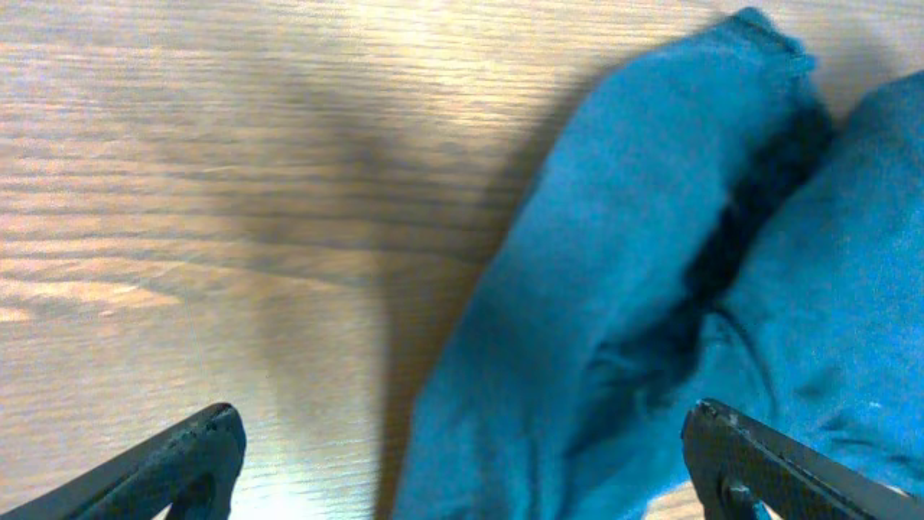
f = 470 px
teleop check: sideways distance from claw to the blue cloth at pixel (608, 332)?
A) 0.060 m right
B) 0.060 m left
A
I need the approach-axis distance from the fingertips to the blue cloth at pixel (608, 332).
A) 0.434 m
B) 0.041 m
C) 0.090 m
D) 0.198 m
C
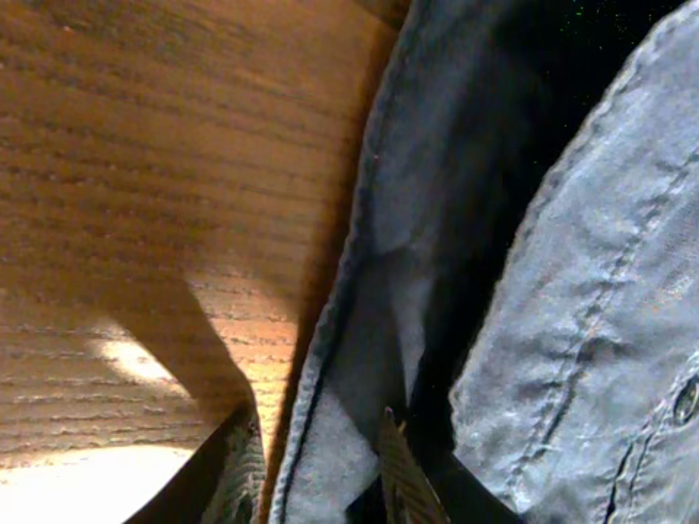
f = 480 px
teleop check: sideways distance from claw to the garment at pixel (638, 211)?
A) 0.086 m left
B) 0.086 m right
B
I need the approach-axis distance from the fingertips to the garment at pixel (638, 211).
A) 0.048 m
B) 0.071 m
A
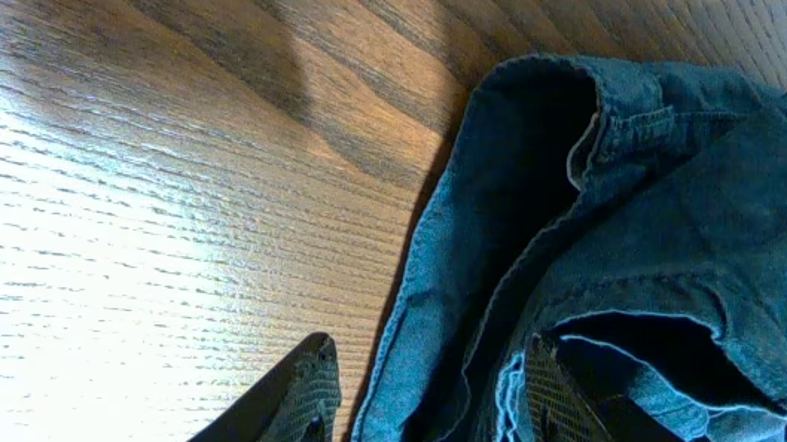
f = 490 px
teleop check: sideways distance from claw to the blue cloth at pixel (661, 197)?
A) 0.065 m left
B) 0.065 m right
B
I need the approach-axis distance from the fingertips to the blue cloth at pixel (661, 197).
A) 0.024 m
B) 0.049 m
B
